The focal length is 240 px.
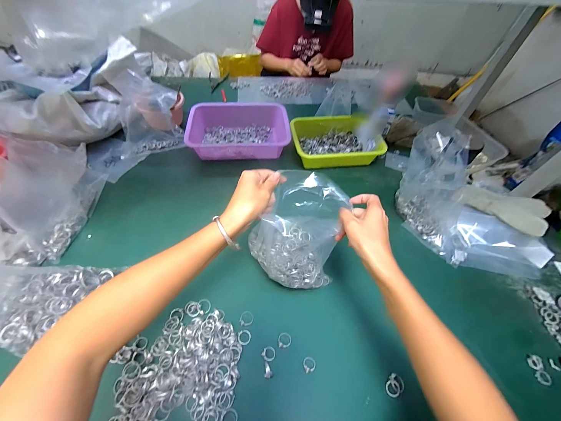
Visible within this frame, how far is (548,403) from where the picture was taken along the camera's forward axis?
39.6cm

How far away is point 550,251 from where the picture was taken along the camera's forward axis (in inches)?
22.81

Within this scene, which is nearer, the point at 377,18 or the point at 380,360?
the point at 380,360

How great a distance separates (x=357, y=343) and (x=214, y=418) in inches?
10.50

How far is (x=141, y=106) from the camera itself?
73.4cm

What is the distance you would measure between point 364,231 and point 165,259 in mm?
257

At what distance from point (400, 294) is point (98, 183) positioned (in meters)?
0.752

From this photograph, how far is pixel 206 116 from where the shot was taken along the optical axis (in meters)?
0.784

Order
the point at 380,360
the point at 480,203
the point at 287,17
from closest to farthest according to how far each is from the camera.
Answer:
the point at 380,360
the point at 480,203
the point at 287,17

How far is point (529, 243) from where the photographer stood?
22.84 inches

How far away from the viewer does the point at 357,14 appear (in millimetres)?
1667

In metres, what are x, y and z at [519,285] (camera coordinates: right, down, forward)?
(0.533, 0.168, 0.525)

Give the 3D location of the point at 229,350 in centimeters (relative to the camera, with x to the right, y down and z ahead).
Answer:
(-9.0, 24.5, 41.3)

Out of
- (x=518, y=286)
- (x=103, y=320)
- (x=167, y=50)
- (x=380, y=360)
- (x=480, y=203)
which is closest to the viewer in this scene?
(x=103, y=320)

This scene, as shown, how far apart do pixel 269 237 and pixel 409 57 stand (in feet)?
7.554

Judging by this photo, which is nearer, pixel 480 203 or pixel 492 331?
pixel 492 331

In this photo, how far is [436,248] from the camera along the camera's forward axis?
0.573m

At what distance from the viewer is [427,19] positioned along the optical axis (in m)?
1.740

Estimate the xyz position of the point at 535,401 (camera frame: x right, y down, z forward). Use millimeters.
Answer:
(431, 323, 397)

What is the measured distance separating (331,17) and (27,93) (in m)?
1.006

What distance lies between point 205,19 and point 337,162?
1.568m

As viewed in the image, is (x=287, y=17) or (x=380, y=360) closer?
(x=380, y=360)

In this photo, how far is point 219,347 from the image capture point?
16.31 inches
